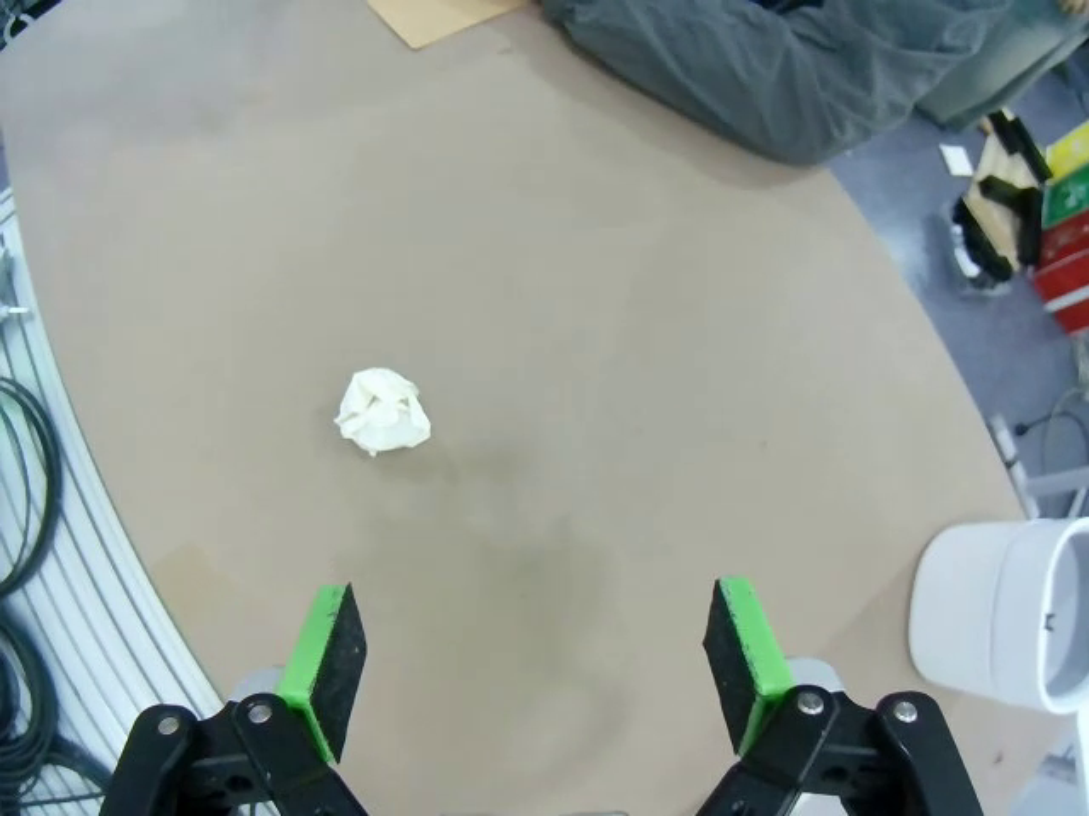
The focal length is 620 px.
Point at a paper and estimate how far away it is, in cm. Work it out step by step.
Position in the image: (383, 417)
Endpoints: (335, 419), (418, 401)
Size in the image = √((418 − 335)² + (419 − 401)²) = 85 px
Real size ≈ 5.1 cm
Distance from the camera = focal length × real size / size in the image = 620 × 5.1 / 85 = 37.2 cm
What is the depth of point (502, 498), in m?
0.374
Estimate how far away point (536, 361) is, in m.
0.390
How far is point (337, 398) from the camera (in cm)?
36.8
